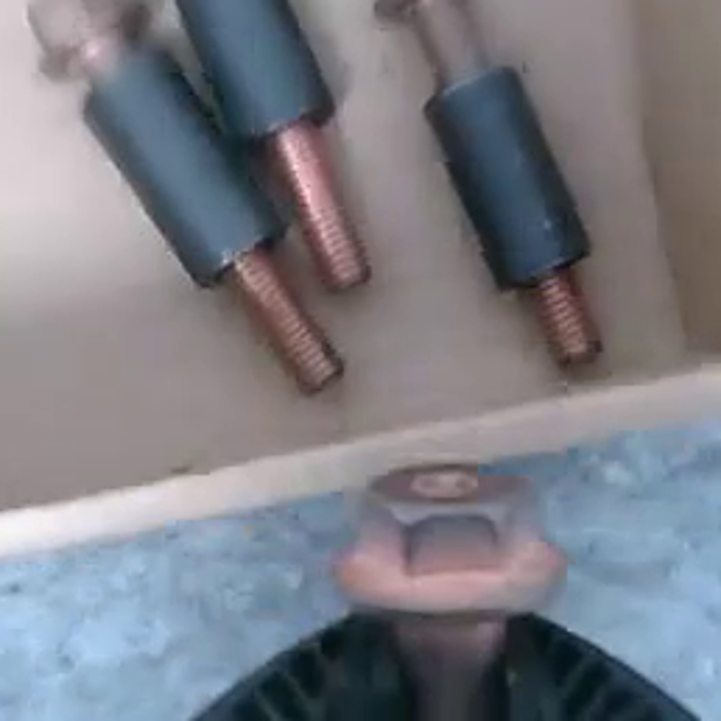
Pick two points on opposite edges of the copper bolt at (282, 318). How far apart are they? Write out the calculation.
Real span ≈ 2.5 cm
Opposite edges: (241, 255), (325, 383)
Span in pixels = √((325 − 241)² + (383 − 255)²) = 153 px
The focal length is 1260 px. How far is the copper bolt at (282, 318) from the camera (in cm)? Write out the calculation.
Depth = focal length × real span / span in pixels = 1260 × 2.5 / 153 = 20.6 cm
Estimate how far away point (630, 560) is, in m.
0.231
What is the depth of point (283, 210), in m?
0.218
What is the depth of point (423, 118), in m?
0.223
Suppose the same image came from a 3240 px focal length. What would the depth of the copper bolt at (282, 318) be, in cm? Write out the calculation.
Depth = focal length × real span / span in pixels = 3240 × 2.5 / 153 = 52.9 cm
